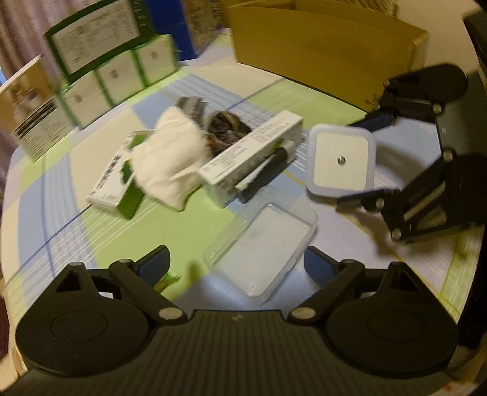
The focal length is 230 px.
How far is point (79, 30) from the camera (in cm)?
24.6
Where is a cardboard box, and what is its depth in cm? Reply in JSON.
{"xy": [342, 50], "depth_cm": 23.9}
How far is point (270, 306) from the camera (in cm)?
16.1
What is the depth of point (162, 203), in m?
0.237
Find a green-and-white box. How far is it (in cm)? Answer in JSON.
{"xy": [156, 55], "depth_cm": 38.2}
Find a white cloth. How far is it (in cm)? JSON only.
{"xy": [166, 162], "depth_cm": 21.5}
